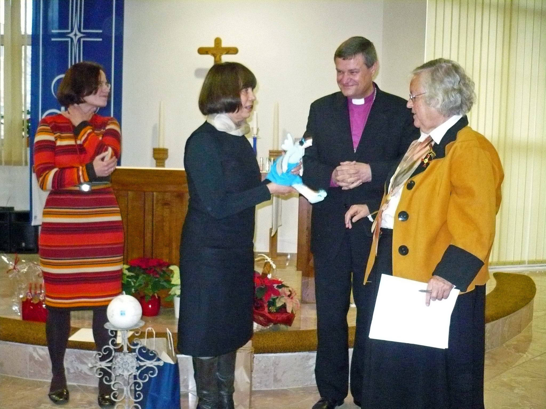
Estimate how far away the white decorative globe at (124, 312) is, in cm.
210.0
